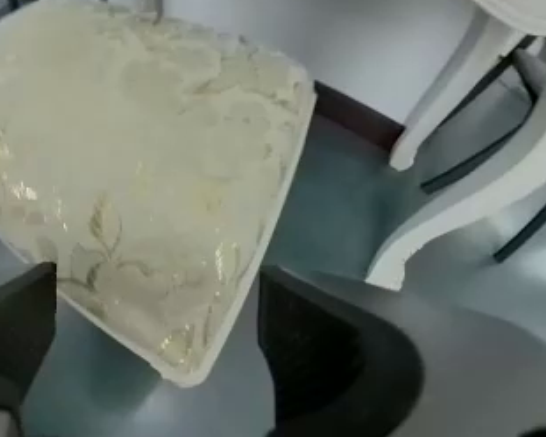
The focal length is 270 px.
Which sits in front relative to the camera, the spot at <386, 147> or the spot at <317, 257>? the spot at <317, 257>
Which object has the greater depth, the spot at <313, 43> or the spot at <301, 363>? The spot at <313, 43> is further away.
Estimate how far from the lens the spot at <352, 179> is. Answer in centimeters. The spot at <352, 179> sits about 72.5 centimeters away.
